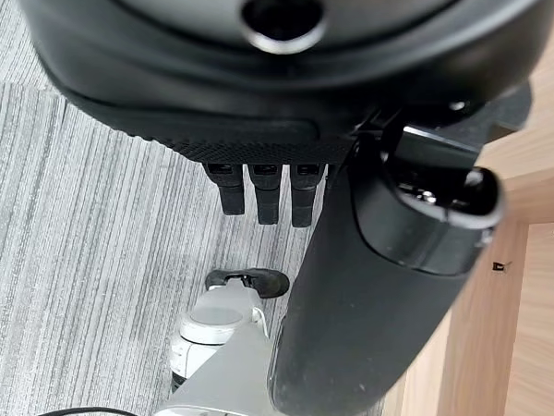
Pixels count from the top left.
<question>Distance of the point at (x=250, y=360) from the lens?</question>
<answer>24.4 cm</answer>
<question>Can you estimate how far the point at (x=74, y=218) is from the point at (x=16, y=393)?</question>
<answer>32.6 cm</answer>
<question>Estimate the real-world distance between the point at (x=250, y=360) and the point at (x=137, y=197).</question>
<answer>44.5 cm</answer>
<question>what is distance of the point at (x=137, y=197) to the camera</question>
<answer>57.5 cm</answer>
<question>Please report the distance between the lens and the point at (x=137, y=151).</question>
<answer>58.1 cm</answer>
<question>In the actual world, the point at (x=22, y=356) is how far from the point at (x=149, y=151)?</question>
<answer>43.6 cm</answer>
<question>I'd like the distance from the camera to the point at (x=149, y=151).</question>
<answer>58.6 cm</answer>
